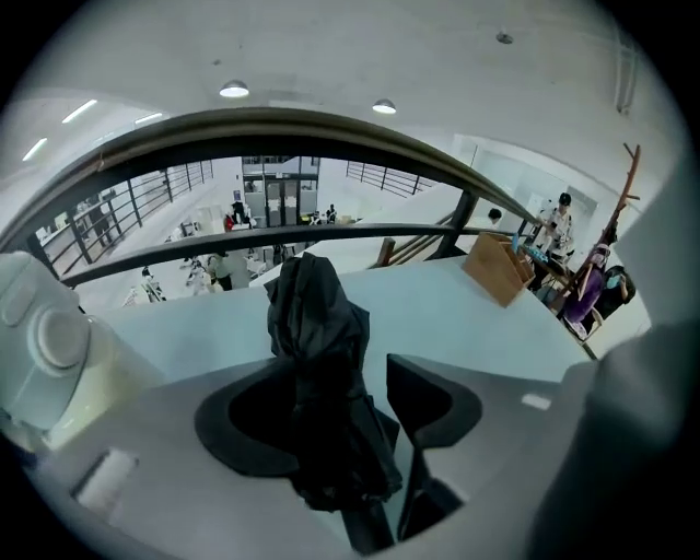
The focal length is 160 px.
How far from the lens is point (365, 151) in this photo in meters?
0.26

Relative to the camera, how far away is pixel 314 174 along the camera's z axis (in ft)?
22.86

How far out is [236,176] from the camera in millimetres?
5051

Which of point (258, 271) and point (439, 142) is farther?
point (258, 271)

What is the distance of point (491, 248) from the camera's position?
320mm

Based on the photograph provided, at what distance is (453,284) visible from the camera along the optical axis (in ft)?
1.15

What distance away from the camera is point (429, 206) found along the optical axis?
2.40 m

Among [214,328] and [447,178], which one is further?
[447,178]

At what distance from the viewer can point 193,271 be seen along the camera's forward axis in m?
3.49

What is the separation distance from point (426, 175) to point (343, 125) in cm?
26.0

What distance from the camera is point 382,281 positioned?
1.084ft

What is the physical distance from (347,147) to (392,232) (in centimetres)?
26.7

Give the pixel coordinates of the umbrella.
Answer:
(317, 361)

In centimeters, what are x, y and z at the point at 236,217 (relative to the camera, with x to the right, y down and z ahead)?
(-463.8, -251.8, 611.4)

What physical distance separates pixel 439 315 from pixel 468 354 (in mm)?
86

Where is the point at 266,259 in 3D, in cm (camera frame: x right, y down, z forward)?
(-273.1, -55.4, 539.2)

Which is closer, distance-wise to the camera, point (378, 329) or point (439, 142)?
point (378, 329)

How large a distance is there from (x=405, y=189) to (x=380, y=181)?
1.22 m
